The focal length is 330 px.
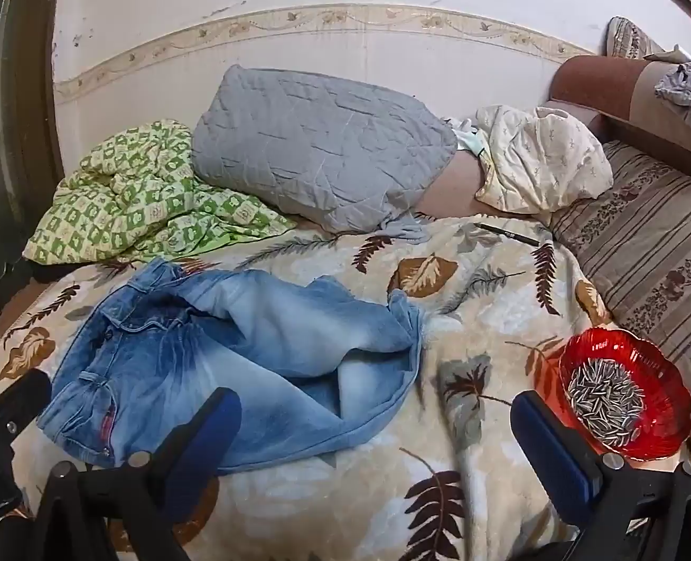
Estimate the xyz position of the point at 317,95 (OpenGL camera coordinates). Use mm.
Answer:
(-71, 422, -657)

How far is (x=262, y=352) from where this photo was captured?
1.083 ft

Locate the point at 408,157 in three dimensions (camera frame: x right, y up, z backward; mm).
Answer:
(128, 261, -644)

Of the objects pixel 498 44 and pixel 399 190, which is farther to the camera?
pixel 498 44

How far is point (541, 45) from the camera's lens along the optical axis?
731 millimetres

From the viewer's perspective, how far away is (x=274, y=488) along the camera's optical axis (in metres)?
0.24

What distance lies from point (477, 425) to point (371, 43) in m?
1.01

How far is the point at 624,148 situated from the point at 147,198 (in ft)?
3.59

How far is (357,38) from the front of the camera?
2.576ft

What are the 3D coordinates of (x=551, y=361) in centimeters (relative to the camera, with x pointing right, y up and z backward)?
(26.3, -10.3, -34.9)

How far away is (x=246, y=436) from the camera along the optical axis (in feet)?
0.85

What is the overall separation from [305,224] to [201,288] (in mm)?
348

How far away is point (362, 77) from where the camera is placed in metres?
0.85

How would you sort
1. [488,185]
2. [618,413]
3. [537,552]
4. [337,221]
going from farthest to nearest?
[488,185]
[337,221]
[618,413]
[537,552]

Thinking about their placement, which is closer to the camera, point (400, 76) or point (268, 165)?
point (268, 165)

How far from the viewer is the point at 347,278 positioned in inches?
20.74

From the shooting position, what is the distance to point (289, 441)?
246 mm

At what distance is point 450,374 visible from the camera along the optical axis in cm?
30.4

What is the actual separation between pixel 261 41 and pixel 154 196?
0.61 metres

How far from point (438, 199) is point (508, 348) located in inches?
17.97

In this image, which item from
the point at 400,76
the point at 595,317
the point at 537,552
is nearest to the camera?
the point at 537,552

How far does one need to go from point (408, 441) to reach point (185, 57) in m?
1.19
